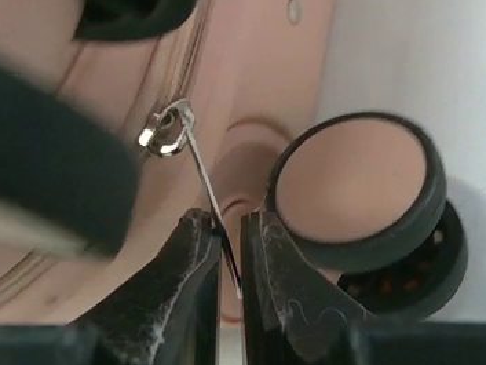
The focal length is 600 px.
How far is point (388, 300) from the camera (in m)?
0.191
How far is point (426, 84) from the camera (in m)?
0.239
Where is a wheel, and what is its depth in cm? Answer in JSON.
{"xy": [405, 289], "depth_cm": 18.9}
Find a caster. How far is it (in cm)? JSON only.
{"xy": [357, 199], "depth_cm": 17.6}
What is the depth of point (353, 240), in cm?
16.8
